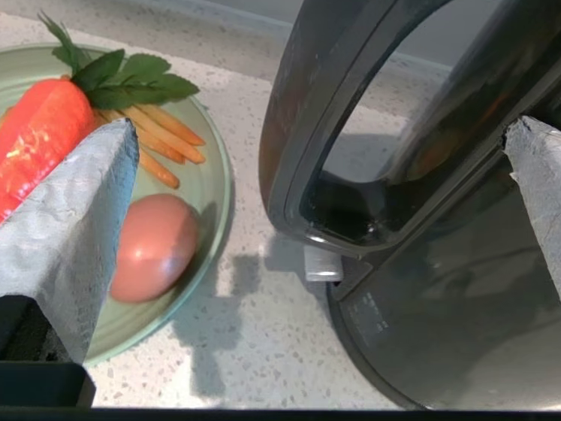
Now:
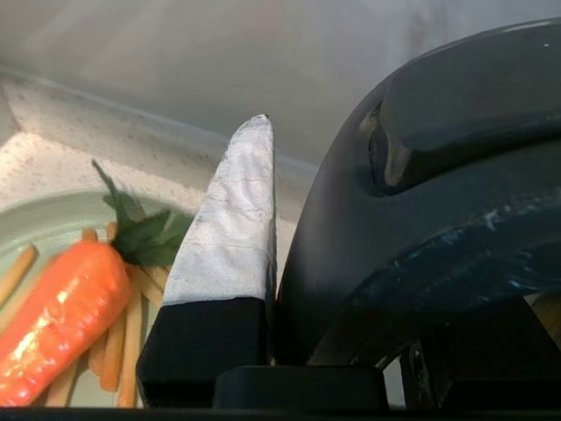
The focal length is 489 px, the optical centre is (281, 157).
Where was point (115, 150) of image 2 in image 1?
[55, 12]
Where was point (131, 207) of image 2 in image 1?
[81, 57]
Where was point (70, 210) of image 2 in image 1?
[20, 66]
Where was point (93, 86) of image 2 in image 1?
out of view
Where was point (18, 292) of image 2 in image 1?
out of view
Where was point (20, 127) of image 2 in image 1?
out of view
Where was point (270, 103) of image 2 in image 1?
out of view
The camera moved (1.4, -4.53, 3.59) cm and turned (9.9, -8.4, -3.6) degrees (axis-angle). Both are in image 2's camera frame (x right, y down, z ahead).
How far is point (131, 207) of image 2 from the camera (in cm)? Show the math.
Match in image 1: (81, 57)
Lens distortion: small
With the camera's turn undone = (81, 57) rotated by (-9.9, 8.4, 3.6) degrees = (167, 136)
Shift in y = 136 - 207 = -71 px
Pixels from centre = 136 - 157 = -21 px
Depth = (focal length * move down - pixels from centre * move ahead) / shift = (489 * (-4.53) - (-21) * 3.59) / (-71) = (-2215.17 - (-75.39)) / (-71) = -2139.78 / (-71) = 30.1 cm
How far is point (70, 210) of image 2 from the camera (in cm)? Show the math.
Match in image 1: (20, 66)
Lens distortion: small
With the camera's turn undone = (20, 66) rotated by (-9.9, 8.4, 3.6) degrees = (113, 142)
Shift in y = 142 - 210 = -68 px
Pixels from centre = 142 - 157 = -15 px
Depth = (focal length * move down - pixels from centre * move ahead) / shift = (489 * (-4.53) - (-15) * 3.59) / (-68) = (-2215.17 - (-53.85)) / (-68) = -2161.32 / (-68) = 31.8 cm
